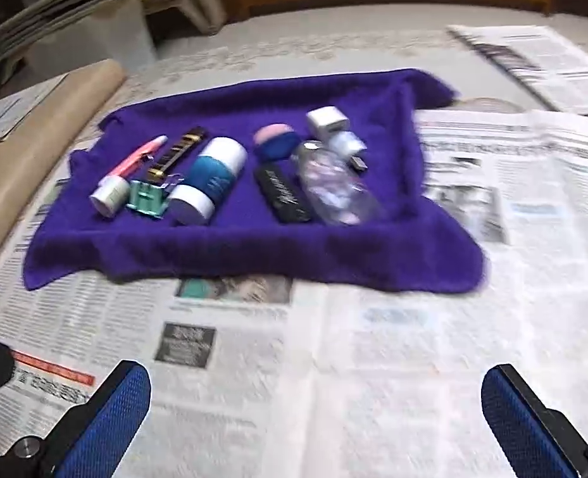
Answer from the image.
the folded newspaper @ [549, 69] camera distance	0.389 metres
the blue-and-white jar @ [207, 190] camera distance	0.296 metres
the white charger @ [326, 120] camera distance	0.326 metres
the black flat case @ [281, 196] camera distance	0.294 metres
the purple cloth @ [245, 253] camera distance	0.256 metres
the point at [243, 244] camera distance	0.251 metres
